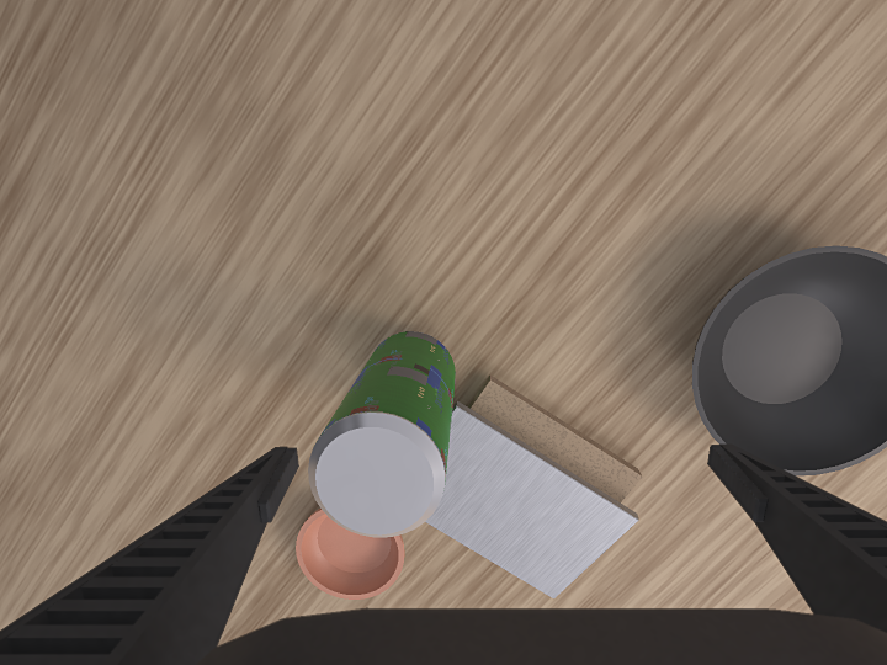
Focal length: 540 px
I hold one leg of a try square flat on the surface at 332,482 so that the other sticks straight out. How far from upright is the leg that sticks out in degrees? approx. 0 deg
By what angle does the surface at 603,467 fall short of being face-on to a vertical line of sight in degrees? approx. 0 deg
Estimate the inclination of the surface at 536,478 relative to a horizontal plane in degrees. approx. 10 deg
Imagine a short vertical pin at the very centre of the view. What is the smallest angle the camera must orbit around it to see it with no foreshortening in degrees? approx. 76 deg
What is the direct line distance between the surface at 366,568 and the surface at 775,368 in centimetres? approx. 28.7 cm
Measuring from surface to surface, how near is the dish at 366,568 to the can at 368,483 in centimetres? approx. 6.4 cm
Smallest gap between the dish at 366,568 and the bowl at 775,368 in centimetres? approx. 19.3 cm
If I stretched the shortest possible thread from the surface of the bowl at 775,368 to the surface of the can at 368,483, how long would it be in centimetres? approx. 12.7 cm
